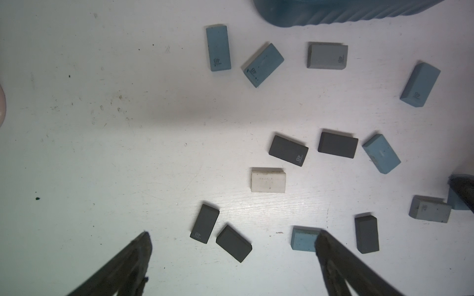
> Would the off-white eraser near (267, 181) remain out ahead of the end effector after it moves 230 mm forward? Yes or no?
no
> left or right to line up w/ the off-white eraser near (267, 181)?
right
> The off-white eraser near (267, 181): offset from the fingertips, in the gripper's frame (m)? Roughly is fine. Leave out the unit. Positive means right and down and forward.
[0.04, 0.05, 0.11]
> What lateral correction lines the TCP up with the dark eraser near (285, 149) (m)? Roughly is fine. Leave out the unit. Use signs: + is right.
0.06
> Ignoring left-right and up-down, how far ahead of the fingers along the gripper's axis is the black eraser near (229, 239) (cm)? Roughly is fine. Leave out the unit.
8
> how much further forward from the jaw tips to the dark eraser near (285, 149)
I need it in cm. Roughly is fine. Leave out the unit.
12
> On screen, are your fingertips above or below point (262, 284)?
above
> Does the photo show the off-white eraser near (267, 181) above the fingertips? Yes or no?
yes
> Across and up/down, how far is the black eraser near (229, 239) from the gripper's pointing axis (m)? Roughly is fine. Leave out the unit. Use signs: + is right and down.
[-0.01, 0.12]
